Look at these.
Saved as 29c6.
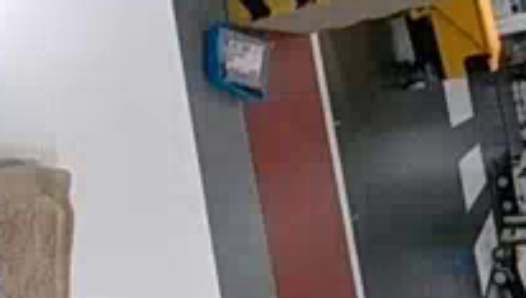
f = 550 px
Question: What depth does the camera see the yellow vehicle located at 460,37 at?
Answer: 4.17 m

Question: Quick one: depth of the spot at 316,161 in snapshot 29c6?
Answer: 2.75 m

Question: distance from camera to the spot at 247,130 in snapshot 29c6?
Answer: 2.17 m

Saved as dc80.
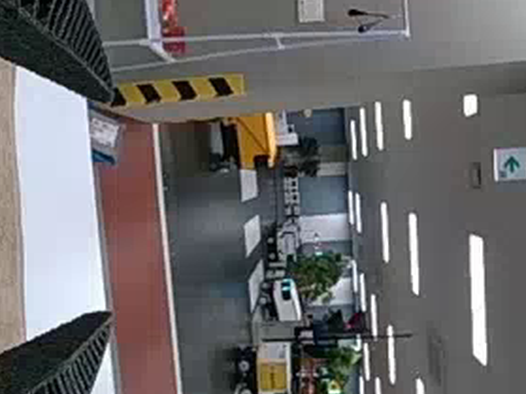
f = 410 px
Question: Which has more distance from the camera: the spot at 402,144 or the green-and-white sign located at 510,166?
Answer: the spot at 402,144

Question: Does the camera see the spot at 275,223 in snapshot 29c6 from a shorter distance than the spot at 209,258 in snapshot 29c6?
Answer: no

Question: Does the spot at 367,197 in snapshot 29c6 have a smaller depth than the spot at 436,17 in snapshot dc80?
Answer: no

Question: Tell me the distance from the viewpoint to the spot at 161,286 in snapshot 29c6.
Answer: 0.34 m

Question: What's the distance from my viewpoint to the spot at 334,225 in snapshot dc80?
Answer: 10.91 m

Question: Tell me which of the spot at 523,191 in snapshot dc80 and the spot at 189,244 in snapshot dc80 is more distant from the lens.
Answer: the spot at 189,244 in snapshot dc80

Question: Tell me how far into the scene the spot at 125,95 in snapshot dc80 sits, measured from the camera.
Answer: 2.16 m

